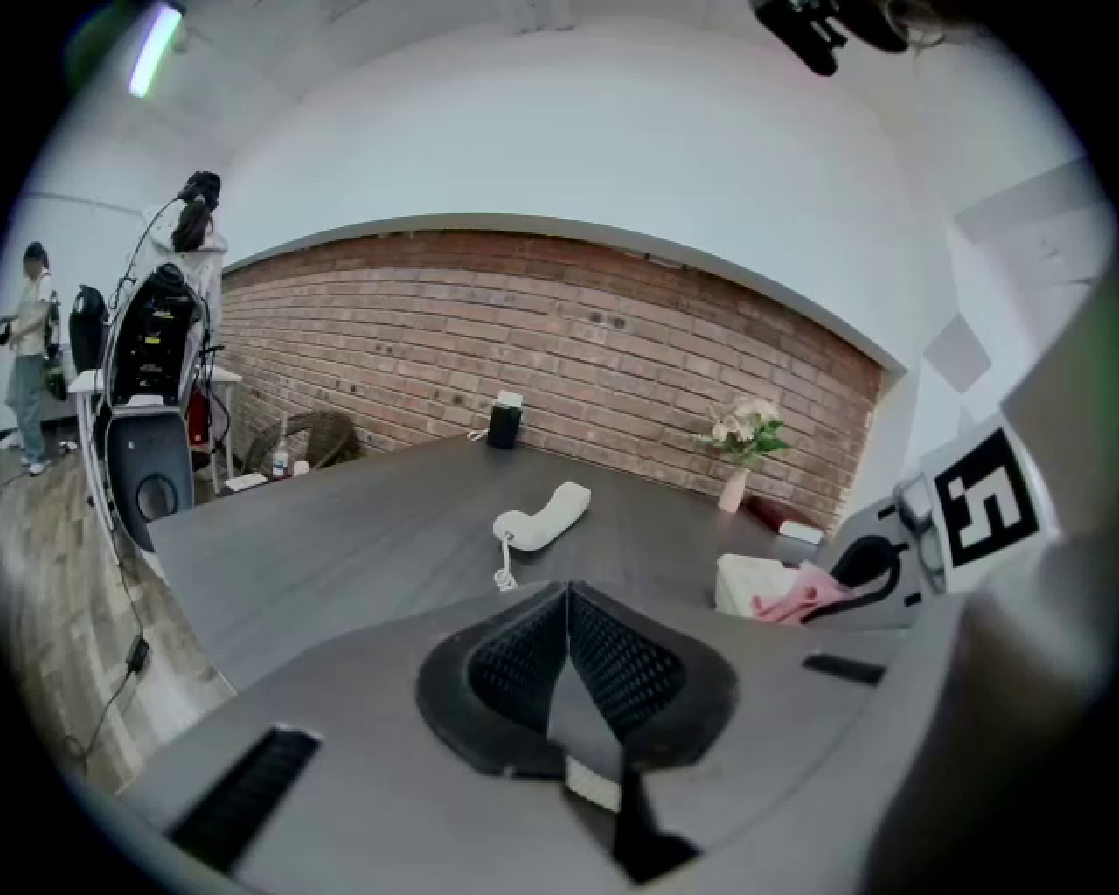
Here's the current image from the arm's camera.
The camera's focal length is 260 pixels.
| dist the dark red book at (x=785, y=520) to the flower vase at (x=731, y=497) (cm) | 16.2 |
